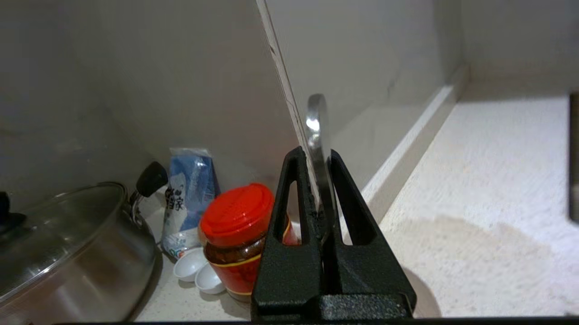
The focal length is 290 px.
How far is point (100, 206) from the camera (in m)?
0.418
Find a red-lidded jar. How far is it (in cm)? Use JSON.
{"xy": [235, 225], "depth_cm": 25.1}
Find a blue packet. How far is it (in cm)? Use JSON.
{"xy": [190, 189], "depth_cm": 41.1}
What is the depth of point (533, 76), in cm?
62.1
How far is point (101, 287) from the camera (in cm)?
32.8
